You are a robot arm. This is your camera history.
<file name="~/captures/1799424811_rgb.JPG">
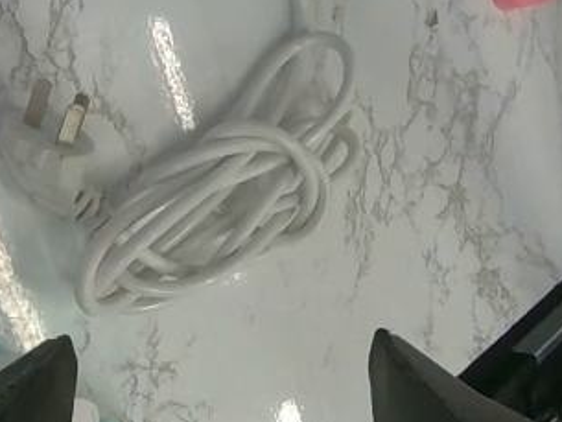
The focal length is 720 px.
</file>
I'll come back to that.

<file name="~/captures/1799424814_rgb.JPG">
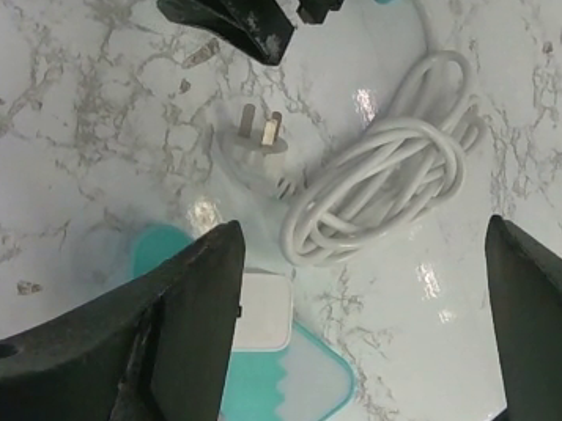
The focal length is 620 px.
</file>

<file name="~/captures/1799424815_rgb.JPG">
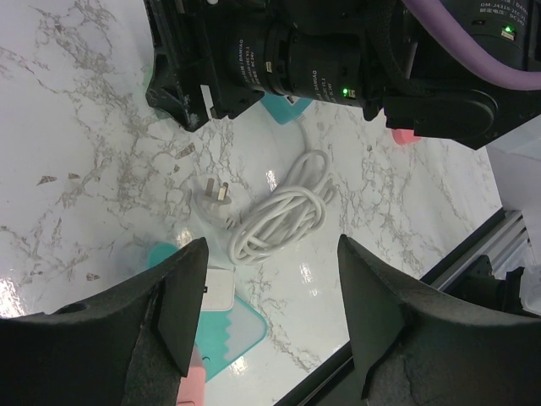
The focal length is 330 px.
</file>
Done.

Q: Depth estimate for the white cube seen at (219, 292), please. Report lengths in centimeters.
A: approx. 25.2 centimetres
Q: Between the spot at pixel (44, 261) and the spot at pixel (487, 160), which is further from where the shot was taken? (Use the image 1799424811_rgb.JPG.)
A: the spot at pixel (487, 160)
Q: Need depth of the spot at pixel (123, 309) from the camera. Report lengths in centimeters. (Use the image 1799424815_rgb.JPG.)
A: approx. 7.2 centimetres
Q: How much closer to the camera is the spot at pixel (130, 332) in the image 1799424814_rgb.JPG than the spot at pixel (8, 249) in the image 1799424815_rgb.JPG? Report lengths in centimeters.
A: 17.3 centimetres
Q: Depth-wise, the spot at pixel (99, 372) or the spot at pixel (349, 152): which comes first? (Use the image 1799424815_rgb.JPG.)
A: the spot at pixel (99, 372)
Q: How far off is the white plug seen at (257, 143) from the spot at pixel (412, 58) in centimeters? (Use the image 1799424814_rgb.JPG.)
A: approx. 14.0 centimetres
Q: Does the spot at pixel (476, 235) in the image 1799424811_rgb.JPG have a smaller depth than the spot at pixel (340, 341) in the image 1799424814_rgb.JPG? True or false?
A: false
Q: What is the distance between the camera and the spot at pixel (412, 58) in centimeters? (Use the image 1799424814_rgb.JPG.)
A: approx. 40.8 centimetres
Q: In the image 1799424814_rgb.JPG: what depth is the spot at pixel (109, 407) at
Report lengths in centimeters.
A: approx. 7.9 centimetres
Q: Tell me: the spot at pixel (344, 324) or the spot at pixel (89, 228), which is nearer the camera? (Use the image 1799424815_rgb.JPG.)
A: the spot at pixel (89, 228)
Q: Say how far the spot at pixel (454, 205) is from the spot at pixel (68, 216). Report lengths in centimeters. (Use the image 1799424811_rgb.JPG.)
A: approx. 27.2 centimetres
